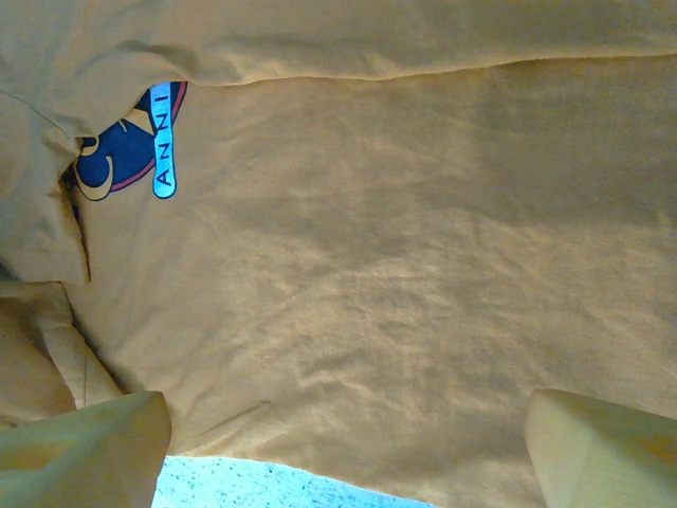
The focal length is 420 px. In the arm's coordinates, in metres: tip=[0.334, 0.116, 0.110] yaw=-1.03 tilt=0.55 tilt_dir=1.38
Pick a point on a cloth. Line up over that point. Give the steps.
Cloth: pixel (415, 230)
Going straight down, the gripper lands at: (436, 317)
Error right in the image ≈ -0.009 m
Error up in the image ≈ 0.038 m
Image right, in the arm's axes = (cos(yaw), sin(yaw)) = (cos(-1.03), sin(-1.03)) = (0.515, -0.857)
Image up, in the arm's axes = (-sin(yaw), cos(yaw)) = (0.857, 0.515)
Move = error right × image right + error up × image up = -0.009 × (0.515, -0.857) + 0.038 × (0.857, 0.515) = (0.028, 0.027) m
Target = tip + move = (0.334, 0.116) + (0.028, 0.027) = (0.362, 0.143) m
Distance to move = √(0.028² + 0.027²) = 0.039 m
Lined up to begin with (within 0.02 m)? 0.039 ≥ 0.02, so no
